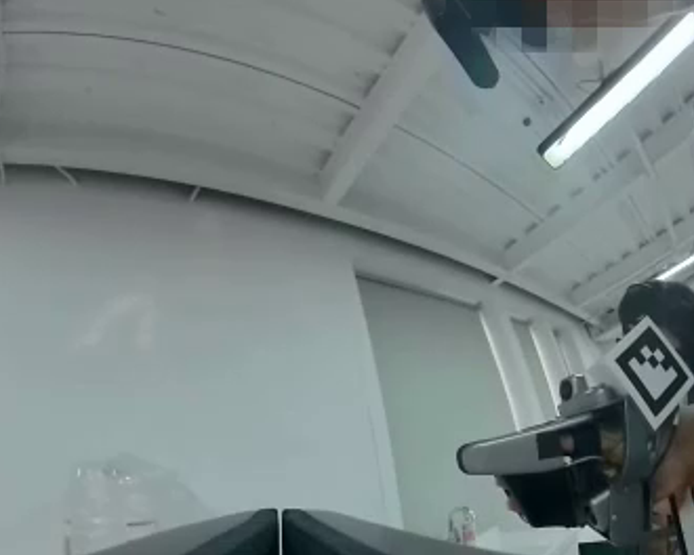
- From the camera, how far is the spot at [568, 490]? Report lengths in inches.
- Approx. 7.8 in
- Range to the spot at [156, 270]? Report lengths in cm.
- Approx. 120.5 cm
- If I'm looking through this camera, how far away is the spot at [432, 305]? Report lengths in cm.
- Approx. 240.9 cm
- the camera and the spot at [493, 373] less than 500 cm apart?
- Yep
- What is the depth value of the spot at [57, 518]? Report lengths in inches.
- Approx. 19.7 in
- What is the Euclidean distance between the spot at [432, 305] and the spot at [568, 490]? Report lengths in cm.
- Approx. 225.9 cm
